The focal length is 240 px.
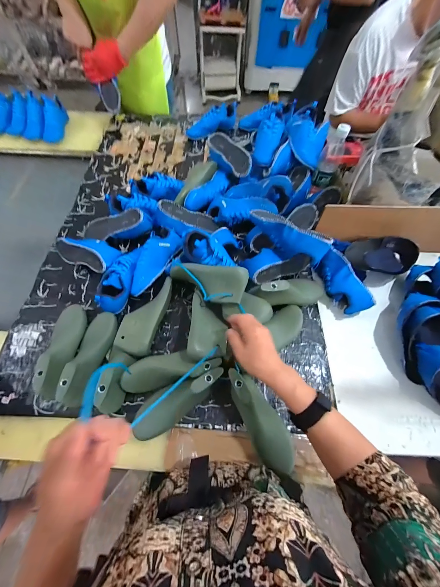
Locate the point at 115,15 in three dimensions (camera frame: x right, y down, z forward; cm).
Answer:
(-37.6, -100.4, 86.4)

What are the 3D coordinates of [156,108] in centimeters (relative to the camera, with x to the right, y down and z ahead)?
(-30.4, -88.5, 114.2)

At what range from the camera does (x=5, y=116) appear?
1.02 meters

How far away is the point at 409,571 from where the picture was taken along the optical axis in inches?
7.66

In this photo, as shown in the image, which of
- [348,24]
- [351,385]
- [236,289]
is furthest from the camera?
[348,24]

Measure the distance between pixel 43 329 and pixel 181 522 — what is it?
1.896 feet

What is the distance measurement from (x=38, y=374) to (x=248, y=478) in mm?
451

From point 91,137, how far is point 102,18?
1.271ft

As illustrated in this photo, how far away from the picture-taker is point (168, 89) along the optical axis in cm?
118.7

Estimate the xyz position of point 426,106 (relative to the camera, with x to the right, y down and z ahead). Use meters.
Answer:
(0.406, -0.367, 0.470)

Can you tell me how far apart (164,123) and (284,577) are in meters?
1.31

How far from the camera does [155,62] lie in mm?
1025

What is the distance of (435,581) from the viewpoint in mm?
182

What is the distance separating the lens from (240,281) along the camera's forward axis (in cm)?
51.0

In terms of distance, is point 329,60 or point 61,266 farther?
point 329,60

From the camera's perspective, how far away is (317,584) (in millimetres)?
172

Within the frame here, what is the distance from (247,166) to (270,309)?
47.5 cm

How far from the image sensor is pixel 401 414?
20.98 inches

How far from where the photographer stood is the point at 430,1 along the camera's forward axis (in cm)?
79.8

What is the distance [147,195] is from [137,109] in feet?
2.09

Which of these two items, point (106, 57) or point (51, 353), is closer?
point (51, 353)

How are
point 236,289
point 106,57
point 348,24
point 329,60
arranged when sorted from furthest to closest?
point 329,60
point 348,24
point 106,57
point 236,289

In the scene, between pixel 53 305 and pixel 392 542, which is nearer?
pixel 392 542
